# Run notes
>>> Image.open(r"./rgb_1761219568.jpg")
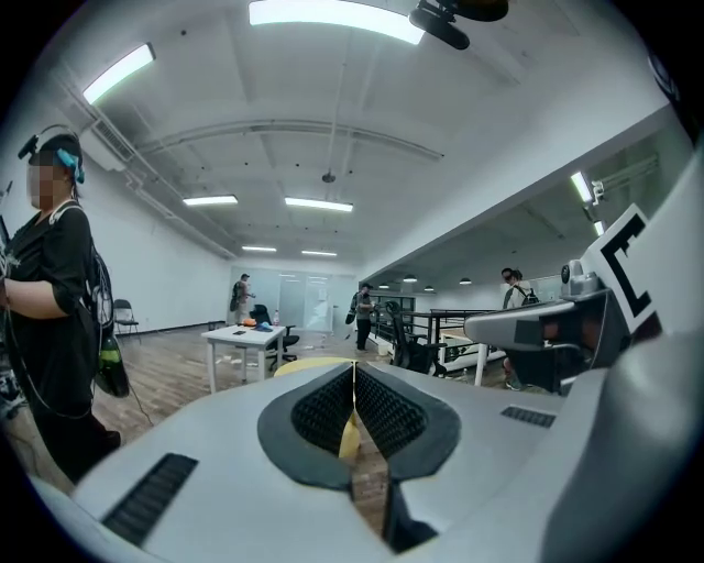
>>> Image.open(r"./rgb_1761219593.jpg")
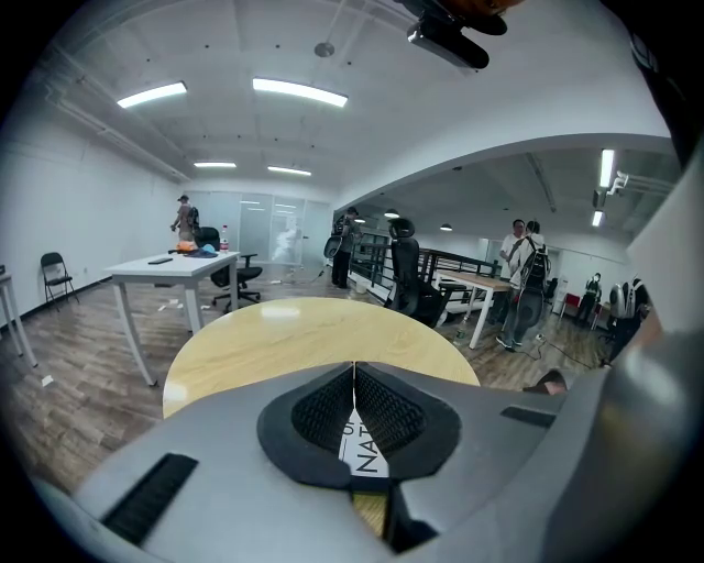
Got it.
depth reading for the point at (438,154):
1.75 m
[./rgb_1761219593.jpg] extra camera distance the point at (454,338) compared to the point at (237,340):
1.44 m
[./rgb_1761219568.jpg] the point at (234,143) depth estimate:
2.03 m
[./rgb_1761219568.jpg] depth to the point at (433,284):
6.81 m
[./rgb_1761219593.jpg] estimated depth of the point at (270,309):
0.46 m
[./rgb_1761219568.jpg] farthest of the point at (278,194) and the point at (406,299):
the point at (406,299)
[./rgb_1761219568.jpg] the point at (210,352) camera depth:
1.16 m
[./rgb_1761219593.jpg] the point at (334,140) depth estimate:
3.63 m
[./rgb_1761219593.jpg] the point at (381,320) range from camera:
0.49 m
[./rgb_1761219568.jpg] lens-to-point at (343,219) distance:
5.00 m
